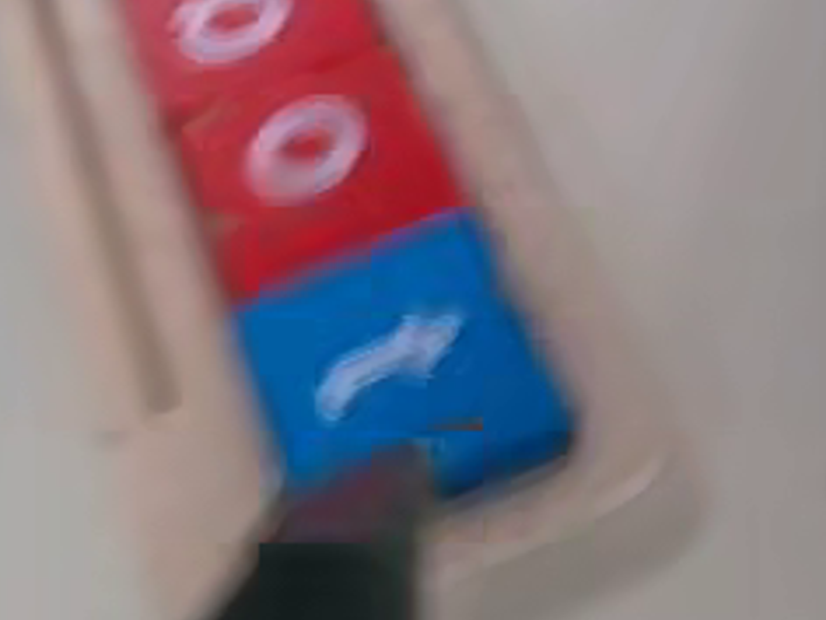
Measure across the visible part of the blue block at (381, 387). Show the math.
Physical size ~ 3.0 cm
Edges: (274, 435), (524, 325)
Size in the image = sqrt((524 - 274)**2 + (435 - 325)**2) = 273 px
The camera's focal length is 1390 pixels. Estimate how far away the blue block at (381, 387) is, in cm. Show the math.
Depth = focal length * physical size / size in the image = 1390 * 3.0 / 273 = 15.3 cm
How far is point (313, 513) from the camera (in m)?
0.083
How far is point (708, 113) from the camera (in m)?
0.177
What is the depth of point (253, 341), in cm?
16.0
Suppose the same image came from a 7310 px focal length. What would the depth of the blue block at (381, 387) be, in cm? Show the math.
Depth = focal length * physical size / size in the image = 7310 * 3.0 / 273 = 80.3 cm
